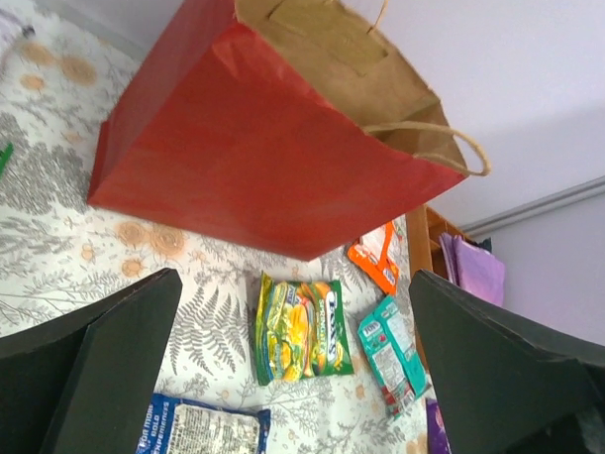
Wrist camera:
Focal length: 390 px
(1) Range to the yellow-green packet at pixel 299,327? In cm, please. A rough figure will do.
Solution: 49
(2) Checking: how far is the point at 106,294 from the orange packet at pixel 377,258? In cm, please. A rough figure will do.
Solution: 45
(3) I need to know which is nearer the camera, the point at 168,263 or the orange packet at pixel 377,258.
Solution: point at 168,263
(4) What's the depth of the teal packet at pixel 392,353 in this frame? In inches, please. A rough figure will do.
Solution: 24
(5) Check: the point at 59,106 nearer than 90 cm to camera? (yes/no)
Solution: Yes
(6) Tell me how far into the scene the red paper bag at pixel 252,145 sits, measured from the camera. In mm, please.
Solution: 310
